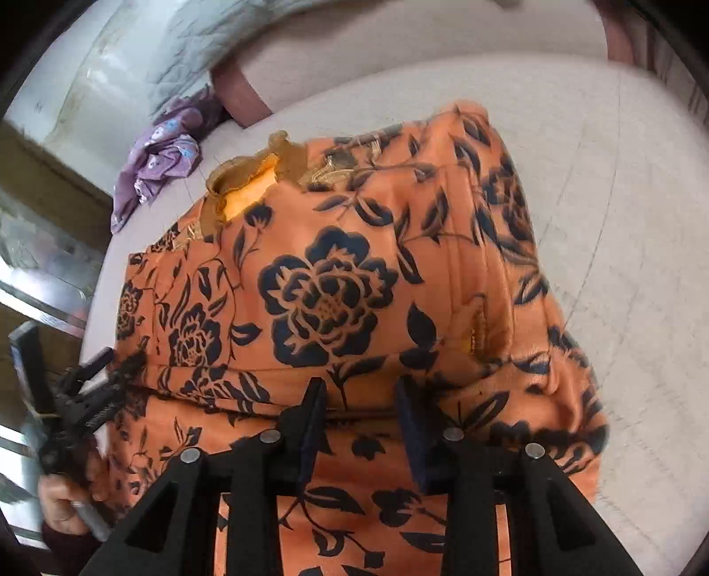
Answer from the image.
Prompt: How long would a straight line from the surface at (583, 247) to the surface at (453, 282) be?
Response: 9.7 centimeters.

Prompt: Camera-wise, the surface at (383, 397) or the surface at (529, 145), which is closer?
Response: The surface at (383, 397).

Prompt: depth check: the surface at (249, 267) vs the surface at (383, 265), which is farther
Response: The surface at (249, 267).

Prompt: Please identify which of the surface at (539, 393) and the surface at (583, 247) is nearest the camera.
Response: The surface at (539, 393).

